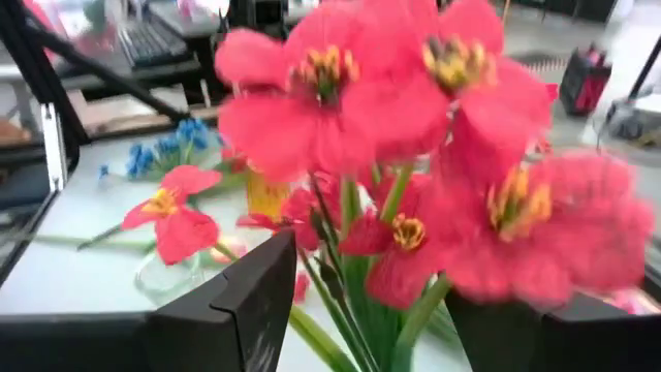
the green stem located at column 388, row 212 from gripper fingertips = 22 mm
